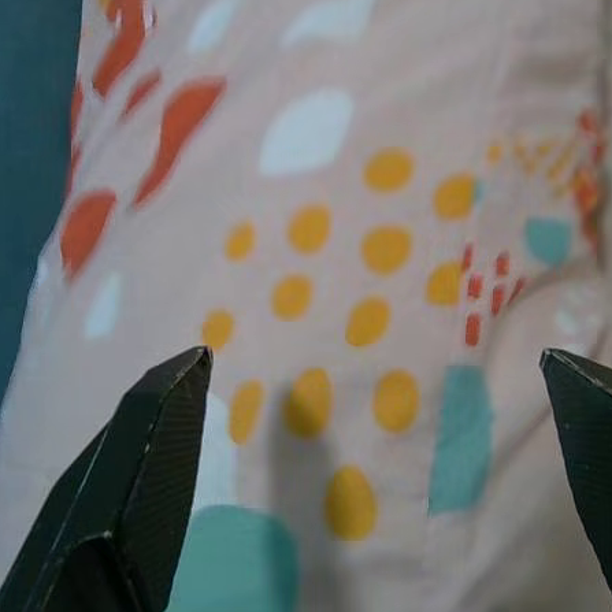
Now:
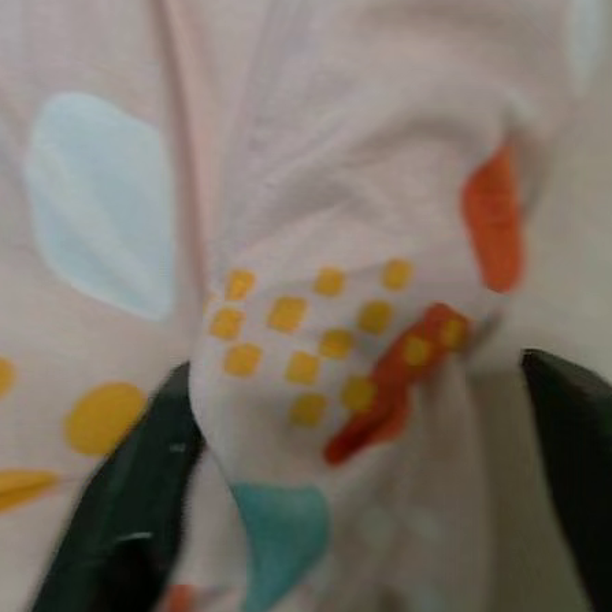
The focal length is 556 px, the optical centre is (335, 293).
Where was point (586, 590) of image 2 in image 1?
on the gripper
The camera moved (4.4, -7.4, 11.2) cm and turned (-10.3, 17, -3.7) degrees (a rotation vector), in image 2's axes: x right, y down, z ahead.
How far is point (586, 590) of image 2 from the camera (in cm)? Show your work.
In image 1: it moves with the camera, so can't triangulate
Depth by eye ≈ 8.3 cm
